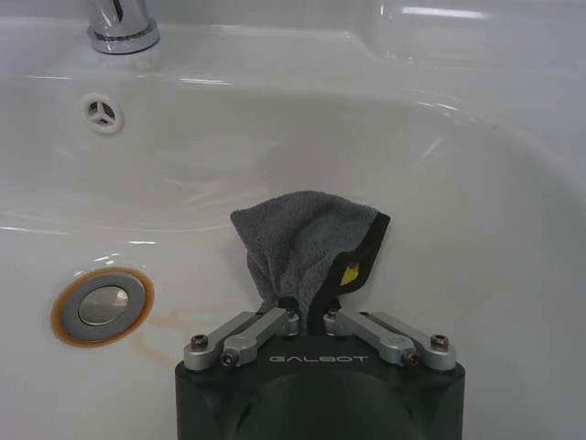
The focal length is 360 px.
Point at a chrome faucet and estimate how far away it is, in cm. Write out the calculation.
Position in the image: (123, 27)
Opposite edges: (90, 27), (156, 27)
Size in pixels = 156 - 90 = 66 px
Physical size ≈ 4.4 cm
Distance from the camera = focal length × physical size / size in pixels = 360 × 4.4 / 66 = 24.0 cm
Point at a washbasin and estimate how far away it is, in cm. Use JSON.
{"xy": [234, 124], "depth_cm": 24.0}
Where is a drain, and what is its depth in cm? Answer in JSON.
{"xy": [103, 114], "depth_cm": 24.2}
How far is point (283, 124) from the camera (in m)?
0.24
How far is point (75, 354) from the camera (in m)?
0.23
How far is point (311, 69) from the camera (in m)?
0.25
